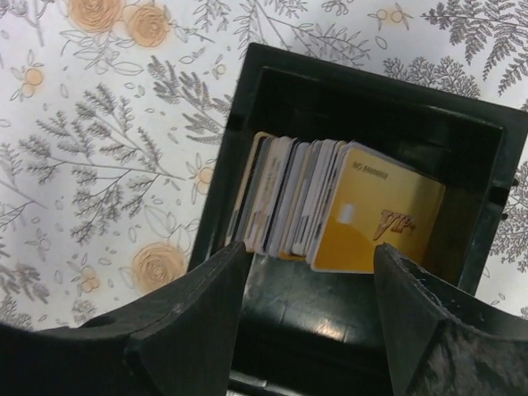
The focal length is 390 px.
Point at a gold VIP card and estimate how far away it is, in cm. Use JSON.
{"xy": [387, 198], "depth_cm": 18.4}
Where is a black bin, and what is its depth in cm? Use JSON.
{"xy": [309, 365], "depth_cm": 22.9}
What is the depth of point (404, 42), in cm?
23.0
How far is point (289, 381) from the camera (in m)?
0.207
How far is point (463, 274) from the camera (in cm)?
15.6
